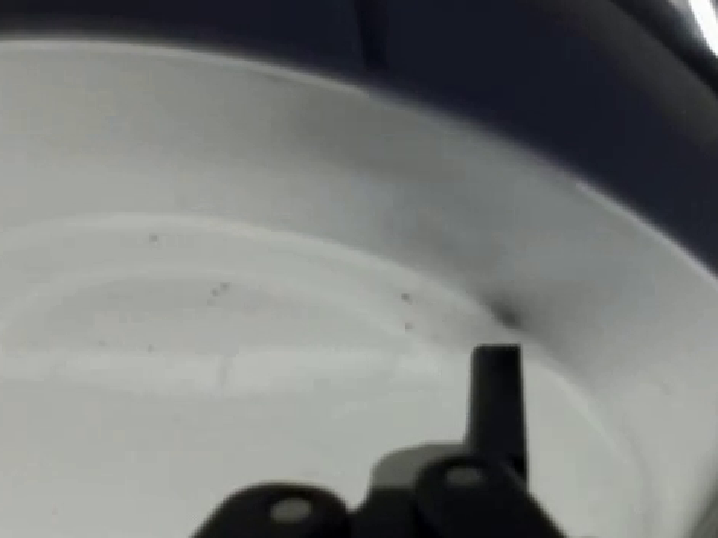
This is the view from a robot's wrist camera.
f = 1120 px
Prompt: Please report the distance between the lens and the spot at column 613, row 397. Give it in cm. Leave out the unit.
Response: 17.0

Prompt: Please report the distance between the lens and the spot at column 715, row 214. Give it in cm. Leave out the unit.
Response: 16.4

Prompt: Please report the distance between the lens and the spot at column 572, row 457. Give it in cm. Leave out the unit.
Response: 18.7

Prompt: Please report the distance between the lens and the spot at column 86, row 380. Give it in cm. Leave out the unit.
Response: 20.3

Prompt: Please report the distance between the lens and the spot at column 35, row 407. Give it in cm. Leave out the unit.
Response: 21.0

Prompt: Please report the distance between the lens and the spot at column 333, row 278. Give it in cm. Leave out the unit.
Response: 17.4

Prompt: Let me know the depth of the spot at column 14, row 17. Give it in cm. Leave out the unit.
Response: 16.3

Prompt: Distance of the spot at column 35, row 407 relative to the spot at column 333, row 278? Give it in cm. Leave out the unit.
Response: 6.9

